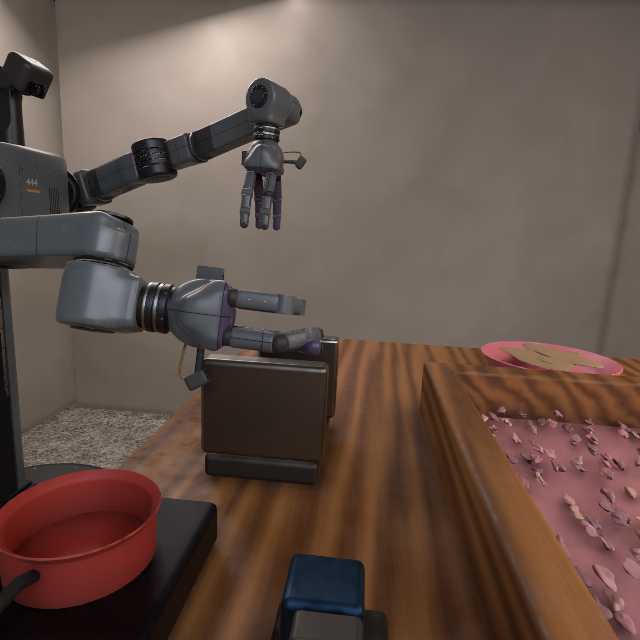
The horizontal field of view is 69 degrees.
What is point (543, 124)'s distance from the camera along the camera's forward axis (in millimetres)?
2307

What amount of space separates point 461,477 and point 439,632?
160mm

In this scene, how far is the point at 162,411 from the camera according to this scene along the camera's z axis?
2800 mm

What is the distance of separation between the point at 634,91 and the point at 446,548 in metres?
2.580

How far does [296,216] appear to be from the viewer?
250.8 cm

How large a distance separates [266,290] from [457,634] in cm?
227.7

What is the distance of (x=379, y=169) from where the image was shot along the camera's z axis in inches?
95.34

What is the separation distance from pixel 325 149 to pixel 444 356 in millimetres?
1522

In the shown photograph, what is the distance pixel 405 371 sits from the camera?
3.789 feet

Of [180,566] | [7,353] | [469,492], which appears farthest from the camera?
[7,353]

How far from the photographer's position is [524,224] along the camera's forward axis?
2.403 metres

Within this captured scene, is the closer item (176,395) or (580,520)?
(580,520)

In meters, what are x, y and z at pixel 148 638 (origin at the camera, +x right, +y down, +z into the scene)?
(-0.124, 0.230, 0.339)

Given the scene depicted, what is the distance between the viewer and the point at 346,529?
53.6 centimetres

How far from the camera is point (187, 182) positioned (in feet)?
8.302

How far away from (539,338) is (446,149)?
110.6 cm

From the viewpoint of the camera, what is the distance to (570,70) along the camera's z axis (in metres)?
2.252

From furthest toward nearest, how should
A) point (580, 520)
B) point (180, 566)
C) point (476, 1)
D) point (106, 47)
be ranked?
point (106, 47), point (476, 1), point (580, 520), point (180, 566)

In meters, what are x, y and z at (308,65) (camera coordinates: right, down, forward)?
(-0.058, -1.282, 2.362)

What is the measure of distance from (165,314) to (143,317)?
0.081 ft

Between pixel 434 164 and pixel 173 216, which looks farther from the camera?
pixel 173 216

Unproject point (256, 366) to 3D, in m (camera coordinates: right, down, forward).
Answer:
(-0.081, 0.059, 0.596)
